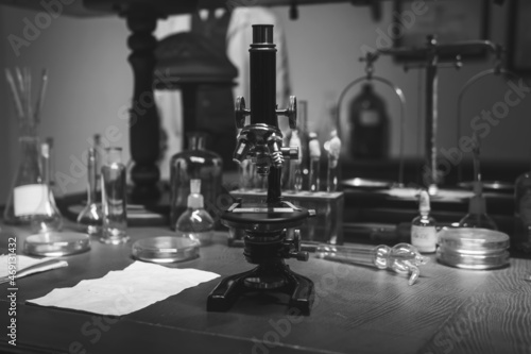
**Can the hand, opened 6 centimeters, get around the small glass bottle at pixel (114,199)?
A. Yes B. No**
A.

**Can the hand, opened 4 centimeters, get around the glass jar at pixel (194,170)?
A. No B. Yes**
A.

